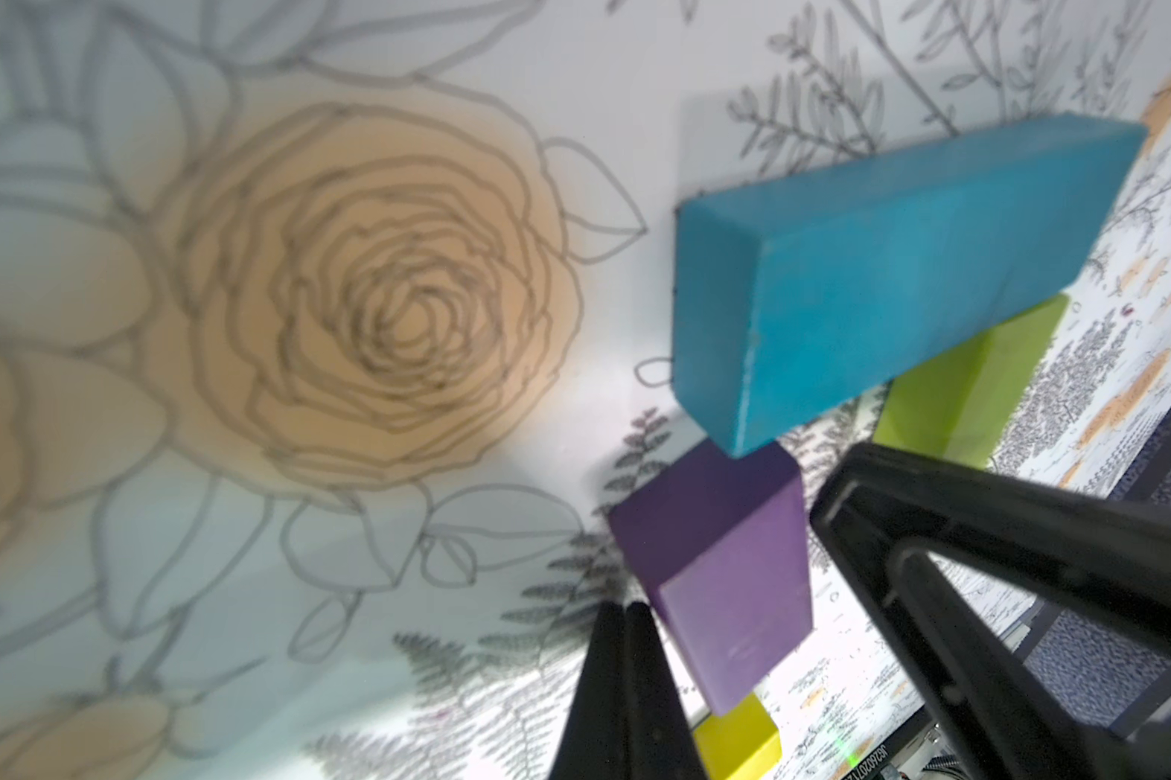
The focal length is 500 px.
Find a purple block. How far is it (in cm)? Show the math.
Location: (710, 529)
Edges: (656, 611), (805, 525)
Size in pixels = sqrt((805 - 656)^2 + (611 - 525)^2) = 172 px
Real size: about 2.9 cm
Depth = focal length * real size / size in pixels = 500 * 2.9 / 172 = 8.4 cm
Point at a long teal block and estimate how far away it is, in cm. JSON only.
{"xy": [854, 266], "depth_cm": 6.0}
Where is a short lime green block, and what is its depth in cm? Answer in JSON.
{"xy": [953, 399], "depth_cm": 9.9}
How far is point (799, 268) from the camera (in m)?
0.055
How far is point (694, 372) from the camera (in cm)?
6.8
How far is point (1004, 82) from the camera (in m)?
0.083
